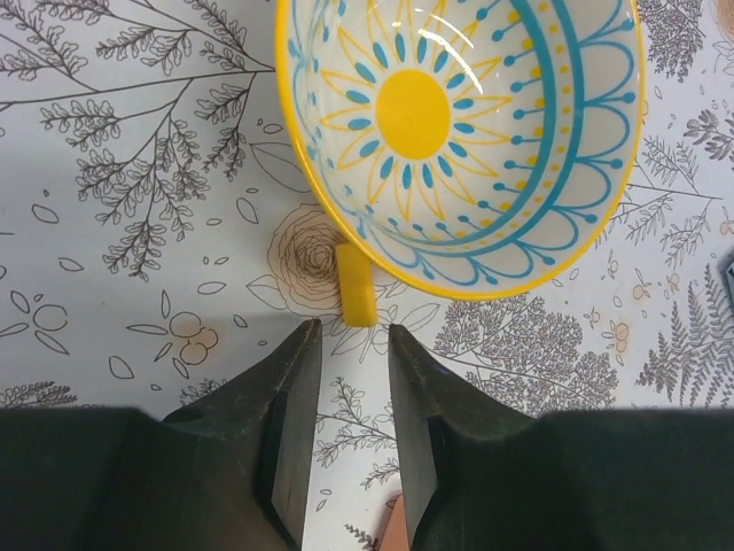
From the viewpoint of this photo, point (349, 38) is 14.1 centimeters away.
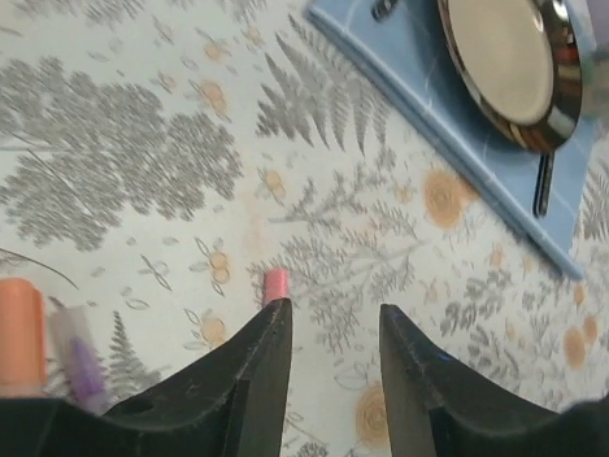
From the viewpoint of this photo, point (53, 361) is 22.2 centimeters away.
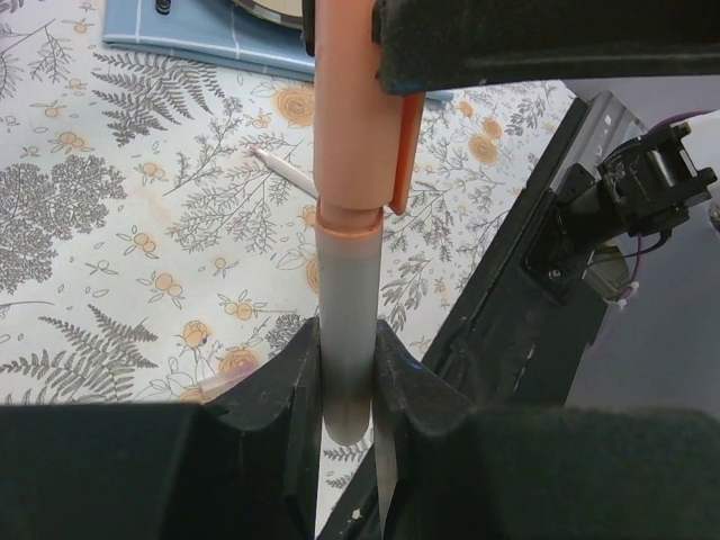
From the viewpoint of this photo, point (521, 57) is 7.1 centimeters away.
